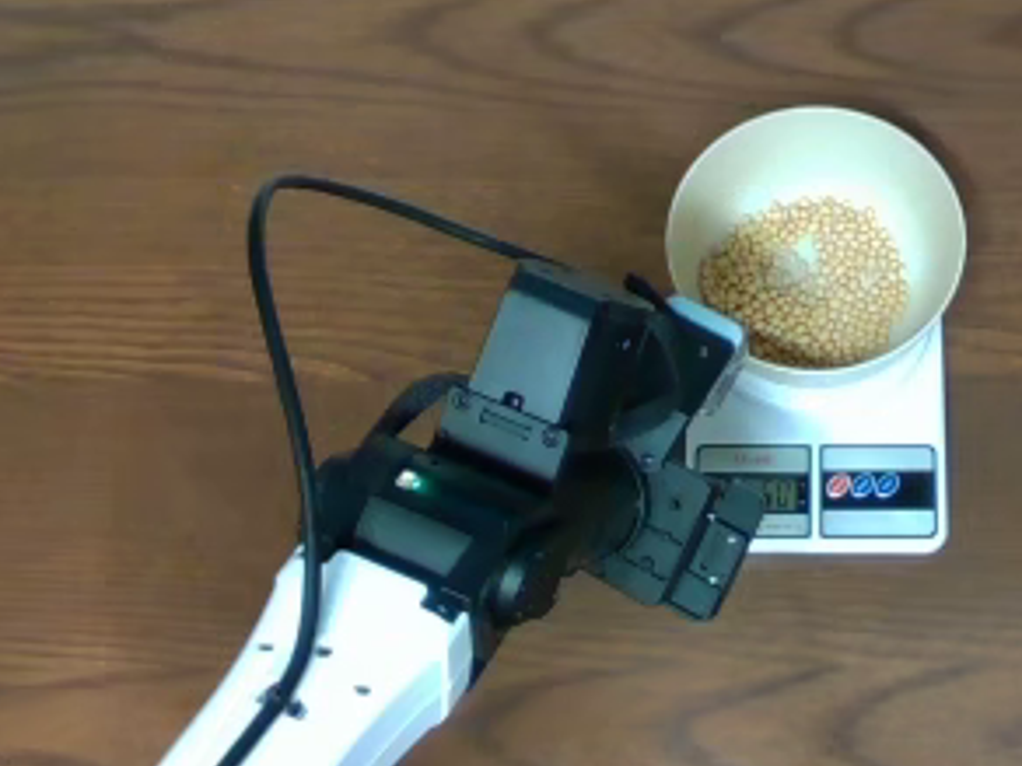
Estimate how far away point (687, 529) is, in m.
0.702
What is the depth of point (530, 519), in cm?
54.9
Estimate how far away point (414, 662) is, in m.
0.508
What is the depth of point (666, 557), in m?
0.707
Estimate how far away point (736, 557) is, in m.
0.717
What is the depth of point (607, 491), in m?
0.660
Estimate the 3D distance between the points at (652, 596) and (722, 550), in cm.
3.8
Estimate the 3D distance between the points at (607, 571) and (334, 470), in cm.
18.2
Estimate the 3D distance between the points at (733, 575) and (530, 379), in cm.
17.2
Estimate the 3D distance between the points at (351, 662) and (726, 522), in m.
0.257
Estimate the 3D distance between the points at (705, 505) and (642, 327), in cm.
11.4
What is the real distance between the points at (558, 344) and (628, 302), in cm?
3.5
